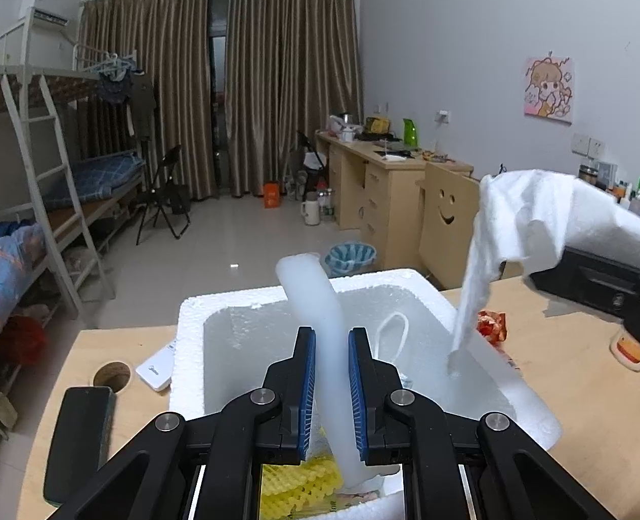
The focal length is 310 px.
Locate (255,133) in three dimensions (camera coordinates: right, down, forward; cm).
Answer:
(-69.4, -134.3, 309.0)

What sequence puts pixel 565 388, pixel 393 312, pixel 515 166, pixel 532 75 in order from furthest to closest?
pixel 515 166 → pixel 532 75 → pixel 565 388 → pixel 393 312

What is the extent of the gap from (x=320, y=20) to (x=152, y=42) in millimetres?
1860

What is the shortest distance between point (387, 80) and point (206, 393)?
9.809 feet

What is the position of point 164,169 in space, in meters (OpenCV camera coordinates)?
(-1.543, -0.882, 2.710)

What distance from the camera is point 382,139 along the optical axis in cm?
244.1

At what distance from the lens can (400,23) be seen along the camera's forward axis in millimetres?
2017

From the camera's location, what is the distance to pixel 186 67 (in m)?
2.640

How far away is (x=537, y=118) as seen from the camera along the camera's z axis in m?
1.056

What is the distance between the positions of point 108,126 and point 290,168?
2216 millimetres

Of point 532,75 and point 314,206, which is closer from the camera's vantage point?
point 532,75

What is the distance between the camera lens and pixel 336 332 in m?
0.124

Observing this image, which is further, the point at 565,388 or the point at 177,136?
the point at 177,136

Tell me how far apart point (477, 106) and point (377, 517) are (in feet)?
6.193

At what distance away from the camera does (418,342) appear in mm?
201

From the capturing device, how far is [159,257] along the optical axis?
2.146 meters

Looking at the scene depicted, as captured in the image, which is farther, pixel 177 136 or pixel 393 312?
pixel 177 136

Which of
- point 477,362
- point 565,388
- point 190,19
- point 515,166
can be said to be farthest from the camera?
point 190,19

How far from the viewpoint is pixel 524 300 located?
17.98 inches

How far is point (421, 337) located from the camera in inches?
7.83

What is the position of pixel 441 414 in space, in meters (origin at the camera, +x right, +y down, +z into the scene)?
(0.031, 0.040, 0.070)

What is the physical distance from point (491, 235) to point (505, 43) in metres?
1.715

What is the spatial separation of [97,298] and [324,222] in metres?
1.925
